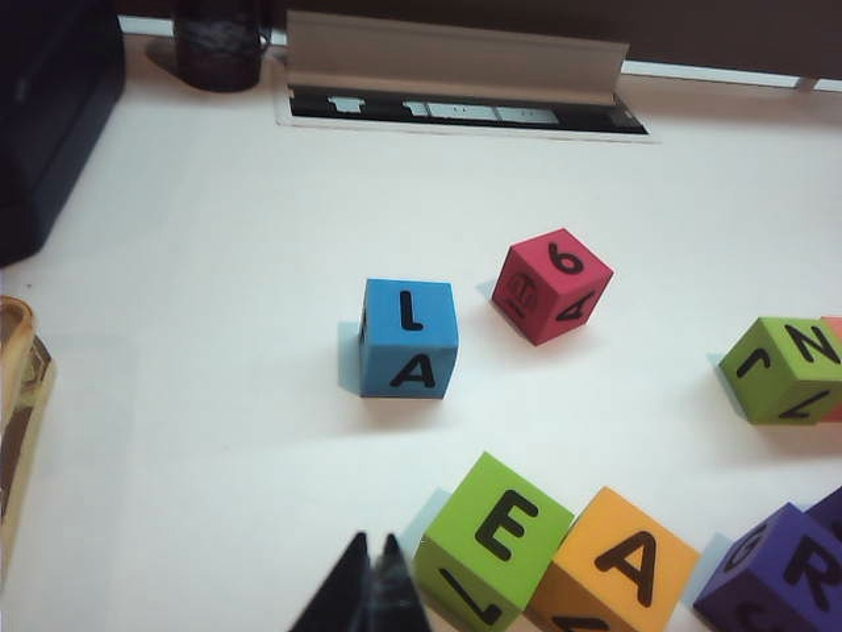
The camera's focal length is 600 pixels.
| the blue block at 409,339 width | 5.4 centimeters |
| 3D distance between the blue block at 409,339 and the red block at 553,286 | 10.5 centimeters |
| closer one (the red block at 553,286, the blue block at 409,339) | the blue block |
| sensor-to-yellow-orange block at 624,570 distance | 25.3 centimeters |
